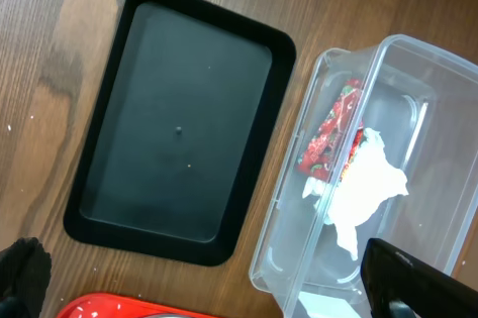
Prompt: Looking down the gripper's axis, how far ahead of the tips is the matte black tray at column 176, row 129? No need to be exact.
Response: 11 inches

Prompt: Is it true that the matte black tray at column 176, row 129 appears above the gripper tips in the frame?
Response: yes

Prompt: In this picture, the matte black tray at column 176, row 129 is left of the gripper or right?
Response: left

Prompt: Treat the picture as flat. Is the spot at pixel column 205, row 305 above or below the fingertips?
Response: below

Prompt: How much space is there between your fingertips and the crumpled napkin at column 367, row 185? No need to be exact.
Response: 15 inches

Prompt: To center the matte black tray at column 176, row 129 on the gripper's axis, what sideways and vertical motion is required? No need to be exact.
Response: left 1 inch / down 3 inches

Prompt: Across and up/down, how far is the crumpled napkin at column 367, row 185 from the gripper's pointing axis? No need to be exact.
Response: right 8 inches / down 6 inches

